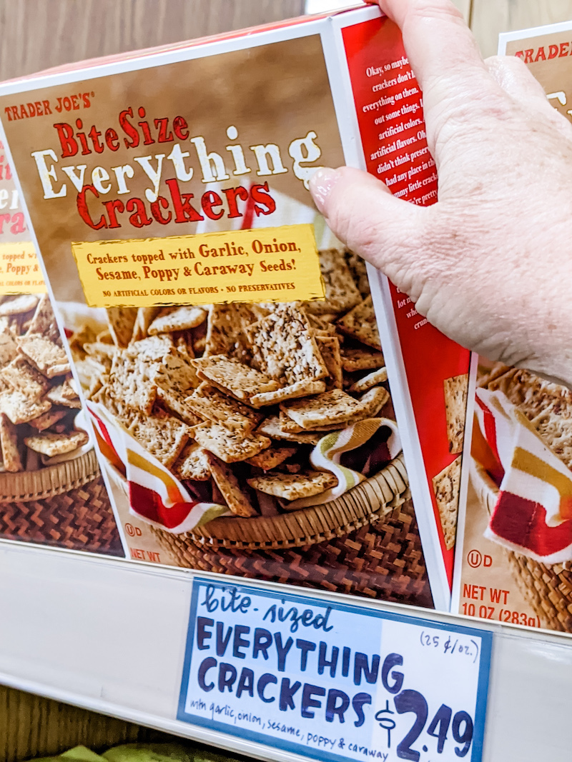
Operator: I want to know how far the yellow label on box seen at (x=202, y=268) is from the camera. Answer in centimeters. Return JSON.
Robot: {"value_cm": 36.3}
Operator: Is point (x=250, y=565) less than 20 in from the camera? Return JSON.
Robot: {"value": true}
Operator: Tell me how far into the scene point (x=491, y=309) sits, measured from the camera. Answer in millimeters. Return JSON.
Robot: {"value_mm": 299}
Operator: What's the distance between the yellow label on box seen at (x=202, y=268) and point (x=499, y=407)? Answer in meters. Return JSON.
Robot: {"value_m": 0.127}
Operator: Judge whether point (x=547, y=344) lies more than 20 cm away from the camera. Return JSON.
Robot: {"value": true}
